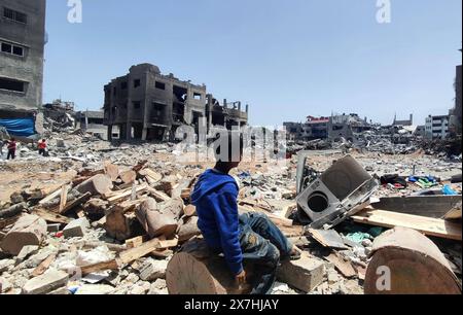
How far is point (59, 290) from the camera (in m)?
3.175
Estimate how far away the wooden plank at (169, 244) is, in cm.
437.1
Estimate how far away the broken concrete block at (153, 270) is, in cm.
371.3
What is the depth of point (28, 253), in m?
4.434
